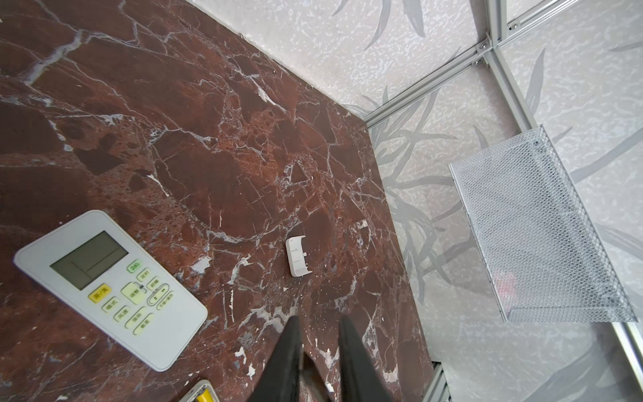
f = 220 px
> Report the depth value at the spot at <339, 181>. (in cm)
51.8 centimetres.
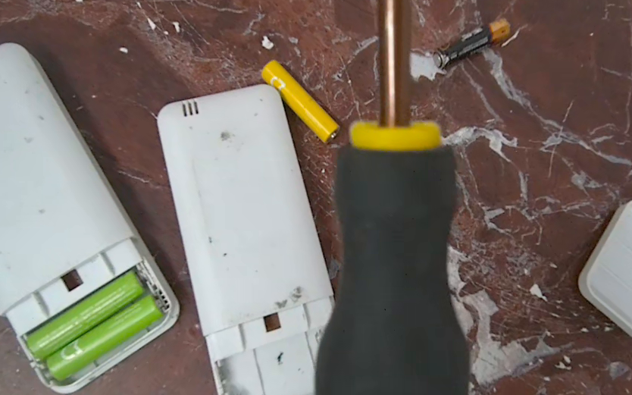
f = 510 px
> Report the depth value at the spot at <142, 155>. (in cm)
24.1 centimetres.
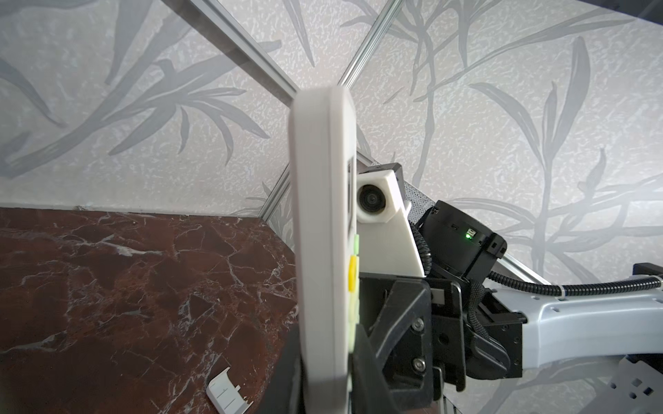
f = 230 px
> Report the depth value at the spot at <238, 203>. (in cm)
74.1 centimetres.
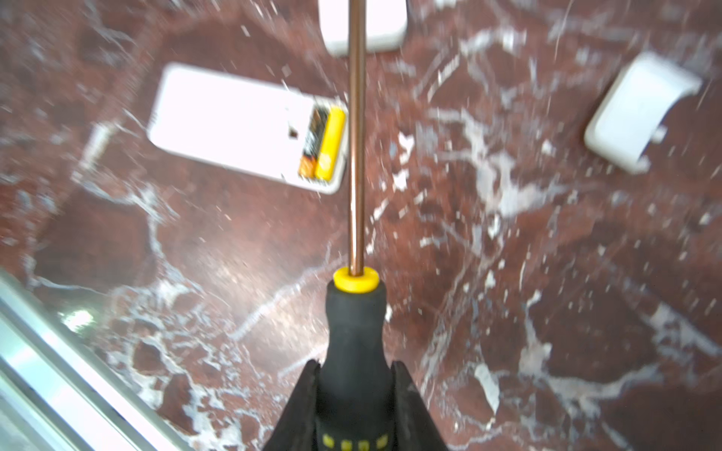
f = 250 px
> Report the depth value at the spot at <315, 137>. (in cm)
16.2 centimetres.
